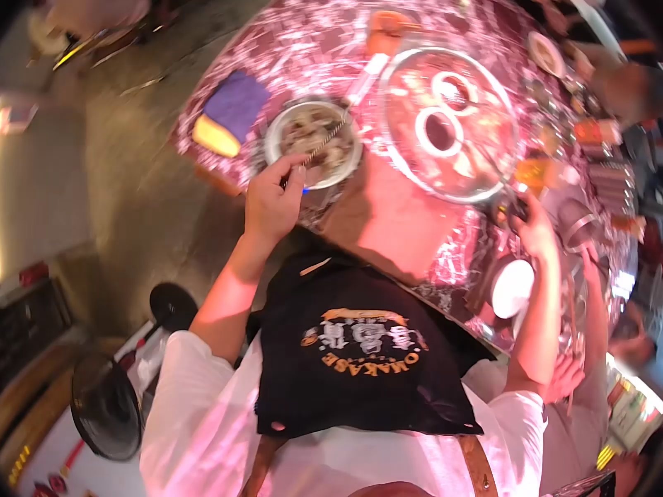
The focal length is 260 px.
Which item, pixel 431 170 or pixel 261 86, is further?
pixel 431 170

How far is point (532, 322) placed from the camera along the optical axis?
315 millimetres

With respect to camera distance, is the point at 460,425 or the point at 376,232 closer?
the point at 460,425

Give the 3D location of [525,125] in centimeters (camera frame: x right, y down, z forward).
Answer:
(60.1, -38.6, 54.6)

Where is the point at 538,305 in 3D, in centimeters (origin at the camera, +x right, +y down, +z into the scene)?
(35.0, 9.1, 31.5)

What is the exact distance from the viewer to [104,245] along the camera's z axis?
48.83 inches

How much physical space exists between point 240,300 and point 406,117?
0.53m

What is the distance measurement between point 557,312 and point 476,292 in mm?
363

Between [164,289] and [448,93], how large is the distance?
1.86 metres

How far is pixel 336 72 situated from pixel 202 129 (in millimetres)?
344

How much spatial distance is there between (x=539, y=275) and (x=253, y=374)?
461mm

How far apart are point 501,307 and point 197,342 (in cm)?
74.9

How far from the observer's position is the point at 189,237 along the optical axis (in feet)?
4.49

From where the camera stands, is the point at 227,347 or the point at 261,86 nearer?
the point at 227,347

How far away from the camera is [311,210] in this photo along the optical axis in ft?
1.87

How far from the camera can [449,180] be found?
0.58 meters

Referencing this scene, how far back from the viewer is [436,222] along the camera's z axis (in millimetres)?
597

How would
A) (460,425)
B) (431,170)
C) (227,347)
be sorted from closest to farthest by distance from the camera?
(460,425), (227,347), (431,170)

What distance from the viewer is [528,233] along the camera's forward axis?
0.34m

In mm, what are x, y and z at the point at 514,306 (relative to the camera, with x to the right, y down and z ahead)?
(554, 169, 610)

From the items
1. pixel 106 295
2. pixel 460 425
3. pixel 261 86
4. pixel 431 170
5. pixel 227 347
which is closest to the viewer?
pixel 460 425

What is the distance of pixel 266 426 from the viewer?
173mm

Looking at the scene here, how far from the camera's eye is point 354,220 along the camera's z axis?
582mm
